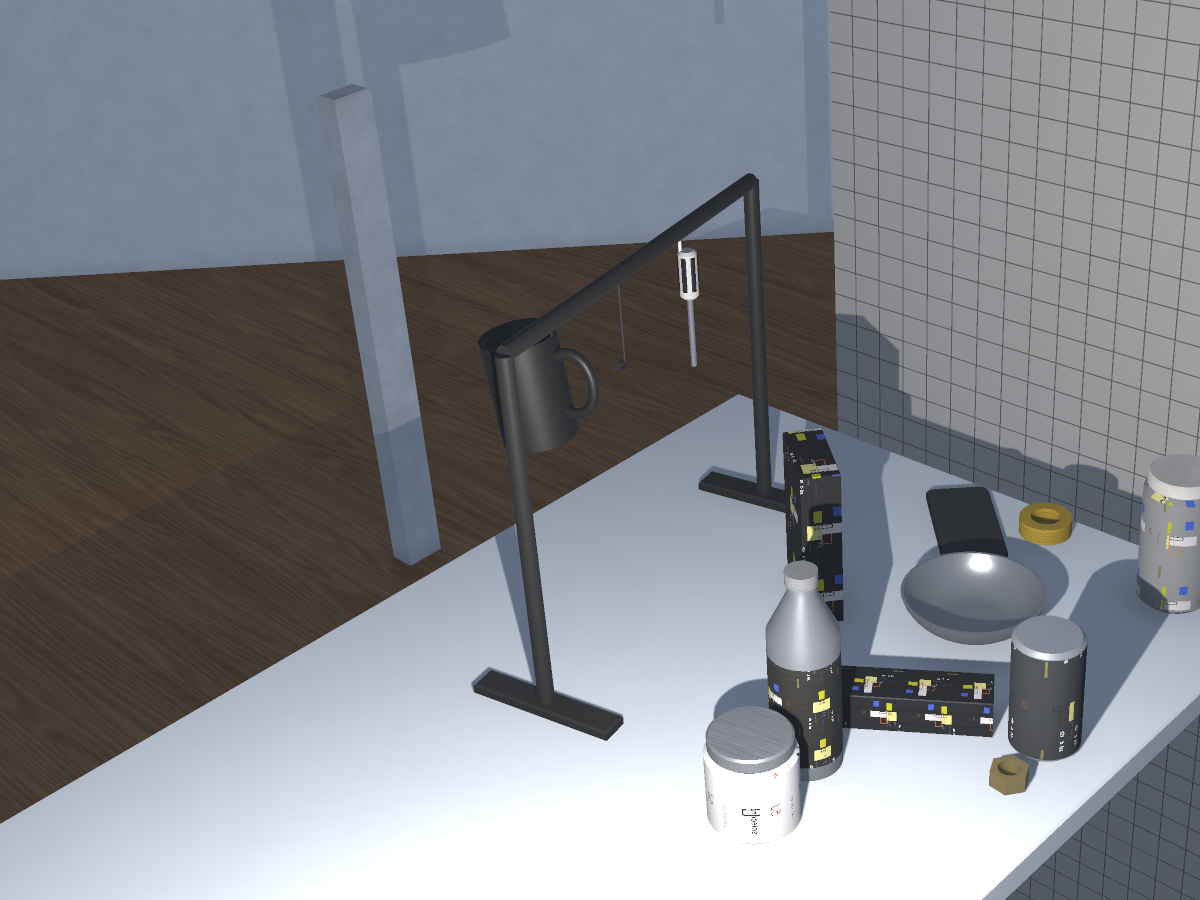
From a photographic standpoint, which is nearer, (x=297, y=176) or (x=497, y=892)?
(x=497, y=892)

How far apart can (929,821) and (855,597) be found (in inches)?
13.74

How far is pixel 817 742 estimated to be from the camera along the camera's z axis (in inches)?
63.86

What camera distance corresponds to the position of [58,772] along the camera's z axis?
311.4 cm

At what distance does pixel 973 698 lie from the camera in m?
1.67

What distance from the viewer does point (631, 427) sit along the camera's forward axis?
4000 millimetres

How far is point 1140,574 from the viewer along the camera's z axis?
1.82 meters

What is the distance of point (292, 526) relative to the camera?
12.321 feet

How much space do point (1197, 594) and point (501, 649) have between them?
0.71 meters

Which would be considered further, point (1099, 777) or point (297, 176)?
point (297, 176)

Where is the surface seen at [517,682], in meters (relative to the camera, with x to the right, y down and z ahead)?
(-0.082, 0.231, 1.789)

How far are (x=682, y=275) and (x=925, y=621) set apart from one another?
0.42 m

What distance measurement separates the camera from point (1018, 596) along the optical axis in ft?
6.04

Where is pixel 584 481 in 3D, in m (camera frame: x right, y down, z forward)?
(-0.033, 0.067, 3.815)

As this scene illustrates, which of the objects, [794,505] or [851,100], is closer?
[794,505]

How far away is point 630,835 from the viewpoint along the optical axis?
5.253ft

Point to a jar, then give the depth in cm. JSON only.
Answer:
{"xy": [752, 775], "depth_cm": 153.7}

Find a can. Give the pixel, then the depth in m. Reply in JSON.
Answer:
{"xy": [1047, 688], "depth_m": 1.594}

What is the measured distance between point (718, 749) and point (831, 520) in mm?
334
